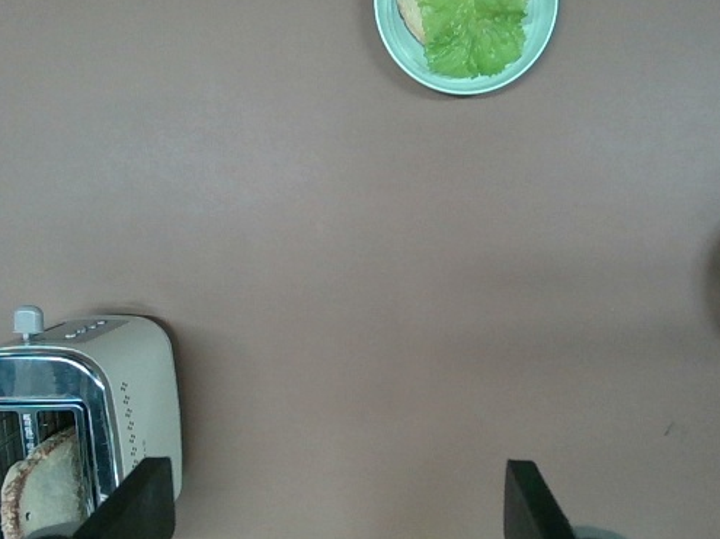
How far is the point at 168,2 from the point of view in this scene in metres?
0.64

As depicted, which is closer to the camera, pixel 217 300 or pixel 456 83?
pixel 456 83

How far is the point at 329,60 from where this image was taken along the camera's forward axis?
2.095ft

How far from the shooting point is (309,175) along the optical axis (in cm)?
65.3

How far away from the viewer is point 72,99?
650 mm

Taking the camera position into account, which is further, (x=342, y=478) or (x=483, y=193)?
(x=342, y=478)

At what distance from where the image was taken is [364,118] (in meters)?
0.65

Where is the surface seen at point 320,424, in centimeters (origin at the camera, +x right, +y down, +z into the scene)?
(-4.8, 19.0, 68.7)

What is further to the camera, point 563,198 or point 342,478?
point 342,478

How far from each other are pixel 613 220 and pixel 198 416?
549 mm

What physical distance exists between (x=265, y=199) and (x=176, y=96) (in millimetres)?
153

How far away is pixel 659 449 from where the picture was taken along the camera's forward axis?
68.0 cm

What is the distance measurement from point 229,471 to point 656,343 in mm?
545

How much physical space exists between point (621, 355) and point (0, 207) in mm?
757

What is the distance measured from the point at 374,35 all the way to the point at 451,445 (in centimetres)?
49.1

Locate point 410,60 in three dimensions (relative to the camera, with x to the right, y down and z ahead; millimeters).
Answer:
(56, -231, 623)

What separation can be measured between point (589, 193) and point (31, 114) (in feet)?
2.13

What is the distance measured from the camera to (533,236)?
2.150 ft

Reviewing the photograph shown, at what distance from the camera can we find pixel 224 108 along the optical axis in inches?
25.49

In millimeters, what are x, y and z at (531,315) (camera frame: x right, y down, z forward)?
(204, 56, 665)

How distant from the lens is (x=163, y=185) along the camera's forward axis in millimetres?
659
